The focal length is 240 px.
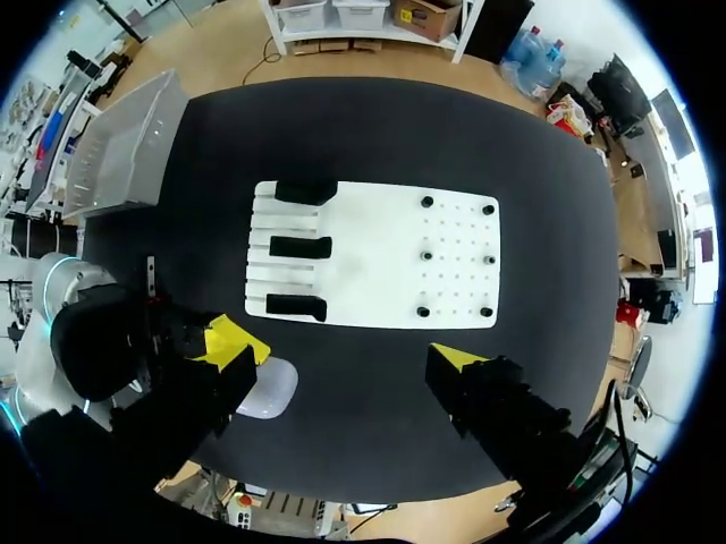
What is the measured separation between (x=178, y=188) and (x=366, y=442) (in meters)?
0.440

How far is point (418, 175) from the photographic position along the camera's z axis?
260mm

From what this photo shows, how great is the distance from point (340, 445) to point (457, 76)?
1778 millimetres

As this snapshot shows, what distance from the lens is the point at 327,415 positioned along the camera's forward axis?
25.3 centimetres

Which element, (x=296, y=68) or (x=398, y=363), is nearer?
(x=398, y=363)

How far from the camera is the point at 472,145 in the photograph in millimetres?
259

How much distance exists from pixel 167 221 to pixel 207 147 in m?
0.123

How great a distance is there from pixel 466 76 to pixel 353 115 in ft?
4.870

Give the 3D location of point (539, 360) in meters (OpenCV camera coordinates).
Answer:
(0.274, 0.139, 0.243)

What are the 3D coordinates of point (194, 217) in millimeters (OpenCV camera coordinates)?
(-208, -64, 271)

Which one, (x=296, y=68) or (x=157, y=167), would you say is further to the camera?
(x=296, y=68)

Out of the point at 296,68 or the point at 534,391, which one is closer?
the point at 534,391

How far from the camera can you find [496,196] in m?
0.255

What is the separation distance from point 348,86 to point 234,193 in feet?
0.709

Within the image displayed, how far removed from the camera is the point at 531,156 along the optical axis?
0.836 feet

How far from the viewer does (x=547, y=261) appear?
249 mm

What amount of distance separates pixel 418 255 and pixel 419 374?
138mm

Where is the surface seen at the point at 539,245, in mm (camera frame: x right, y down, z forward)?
(259, -26, 250)

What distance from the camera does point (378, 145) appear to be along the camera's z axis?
26.4cm

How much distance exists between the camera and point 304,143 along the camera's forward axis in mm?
268

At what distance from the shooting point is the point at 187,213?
272 mm
